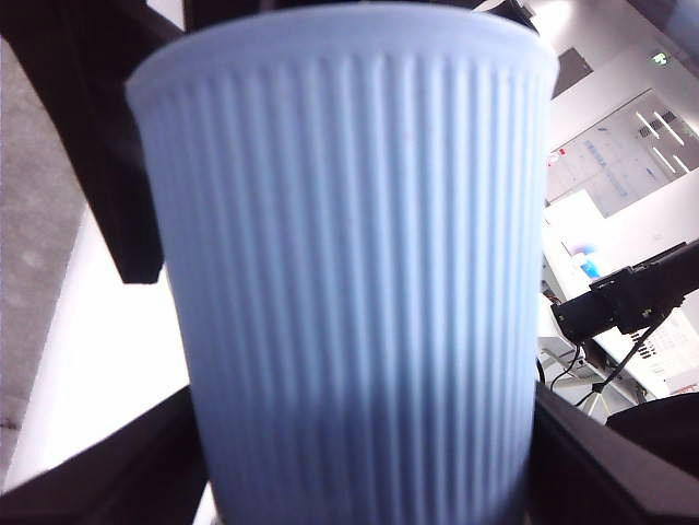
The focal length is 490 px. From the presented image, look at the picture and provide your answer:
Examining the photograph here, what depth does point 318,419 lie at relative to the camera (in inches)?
2.80

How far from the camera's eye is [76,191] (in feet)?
1.187

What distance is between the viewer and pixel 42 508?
6.9 cm

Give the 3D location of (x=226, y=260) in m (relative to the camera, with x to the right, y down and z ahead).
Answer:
(-0.019, 0.000, 0.068)

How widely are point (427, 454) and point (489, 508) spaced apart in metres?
0.019

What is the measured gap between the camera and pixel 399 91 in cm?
6.0

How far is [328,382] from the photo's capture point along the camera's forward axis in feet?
0.227

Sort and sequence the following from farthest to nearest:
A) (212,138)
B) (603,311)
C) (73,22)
1. (603,311)
2. (73,22)
3. (212,138)

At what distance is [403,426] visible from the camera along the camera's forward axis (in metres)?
0.072

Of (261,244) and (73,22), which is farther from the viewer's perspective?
(73,22)

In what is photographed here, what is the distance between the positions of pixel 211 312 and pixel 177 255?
10 millimetres

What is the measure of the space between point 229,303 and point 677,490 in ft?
0.236

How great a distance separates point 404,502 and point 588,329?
2.301 feet

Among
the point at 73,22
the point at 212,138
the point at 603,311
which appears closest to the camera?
the point at 212,138

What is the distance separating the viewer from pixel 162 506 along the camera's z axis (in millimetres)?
91

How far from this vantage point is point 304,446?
7.3 cm

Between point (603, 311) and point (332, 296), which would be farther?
point (603, 311)

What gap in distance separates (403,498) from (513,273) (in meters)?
0.038

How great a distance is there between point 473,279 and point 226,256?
0.034 m

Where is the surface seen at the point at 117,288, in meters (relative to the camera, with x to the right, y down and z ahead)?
(-0.171, 0.018, 0.346)

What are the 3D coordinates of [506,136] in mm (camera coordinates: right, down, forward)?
(19, -17, 68)

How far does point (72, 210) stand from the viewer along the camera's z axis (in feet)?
1.152
